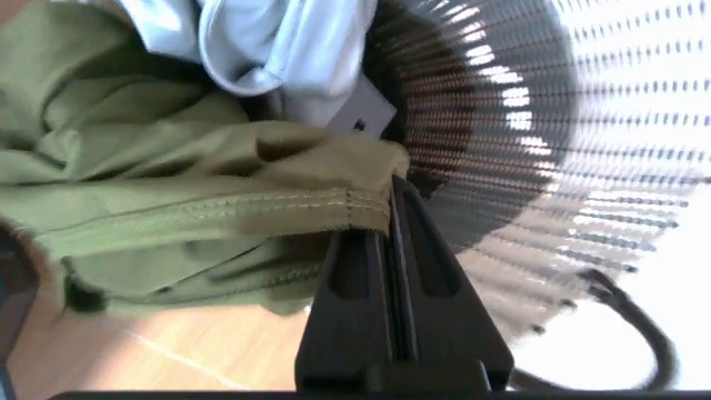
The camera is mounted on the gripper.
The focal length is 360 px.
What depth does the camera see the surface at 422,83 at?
609 millimetres

